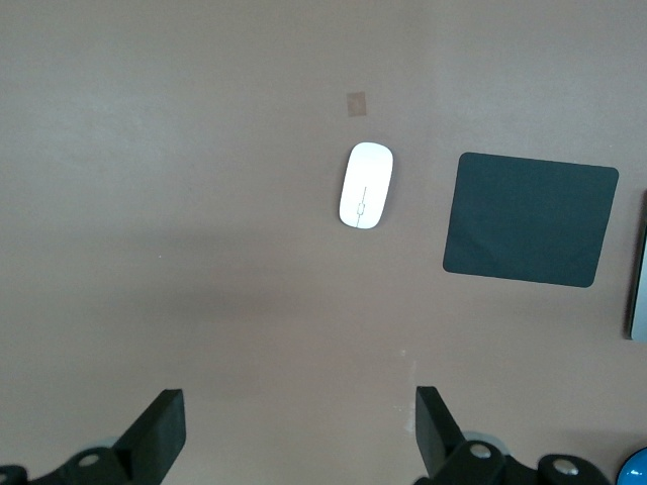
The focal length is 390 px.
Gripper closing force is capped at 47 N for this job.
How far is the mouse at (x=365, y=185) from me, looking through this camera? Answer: 51.2cm
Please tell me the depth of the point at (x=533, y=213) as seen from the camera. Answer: 51.9cm
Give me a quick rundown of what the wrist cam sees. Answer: A white computer mouse and a dark teal rounded rectangular pad lie on a plain greyish-beige surface. Two black gripper fingers show at the bottom, with nothing between them. A flat bluish-grey item and a shiny blue rounded object are partly cut off at the right edge.
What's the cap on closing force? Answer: 47 N
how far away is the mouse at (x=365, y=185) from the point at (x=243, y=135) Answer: 17.6cm
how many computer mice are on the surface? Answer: There is one computer mouse.
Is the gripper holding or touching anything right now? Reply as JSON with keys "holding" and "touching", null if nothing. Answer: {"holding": null, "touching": null}
